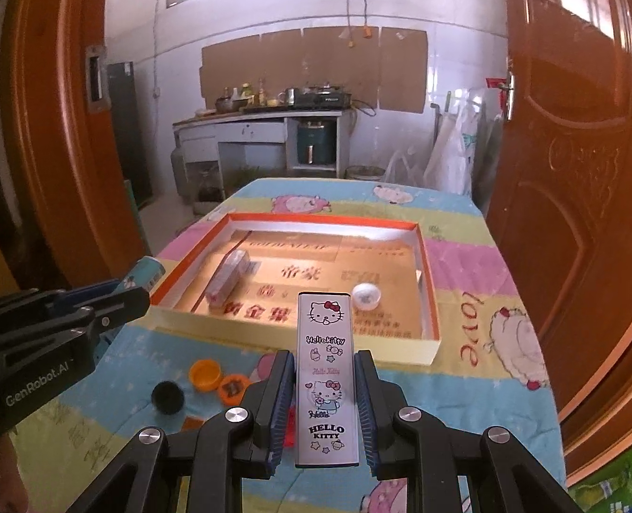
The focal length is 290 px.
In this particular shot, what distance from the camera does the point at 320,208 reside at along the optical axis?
0.545m

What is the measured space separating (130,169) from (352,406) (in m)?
2.997

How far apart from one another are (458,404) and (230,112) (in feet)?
6.583

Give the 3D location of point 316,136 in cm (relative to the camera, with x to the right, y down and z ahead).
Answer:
(-0.2, -76.7, 175.2)

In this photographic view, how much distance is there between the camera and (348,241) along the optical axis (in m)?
0.422

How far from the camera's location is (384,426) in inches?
2.58

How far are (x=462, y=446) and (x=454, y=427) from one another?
166 millimetres

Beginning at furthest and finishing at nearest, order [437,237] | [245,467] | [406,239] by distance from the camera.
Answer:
[437,237]
[406,239]
[245,467]

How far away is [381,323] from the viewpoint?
28.6 centimetres

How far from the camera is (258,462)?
0.191ft

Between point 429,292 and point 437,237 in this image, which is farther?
point 437,237

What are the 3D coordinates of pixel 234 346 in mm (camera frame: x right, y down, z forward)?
(-81, 87, 268)

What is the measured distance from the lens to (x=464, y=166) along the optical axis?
1.287m

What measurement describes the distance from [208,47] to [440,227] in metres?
2.525

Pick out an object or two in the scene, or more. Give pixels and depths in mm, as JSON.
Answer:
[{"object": "orange cap", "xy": [205, 374], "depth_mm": 232}, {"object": "white Hello Kitty lighter", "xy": [327, 380], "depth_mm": 110}, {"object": "box", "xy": [426, 352], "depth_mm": 230}, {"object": "black cap", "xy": [168, 398], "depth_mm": 206}]

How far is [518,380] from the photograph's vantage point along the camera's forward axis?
211mm

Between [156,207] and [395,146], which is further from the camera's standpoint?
[156,207]

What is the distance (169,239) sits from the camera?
187.4 centimetres
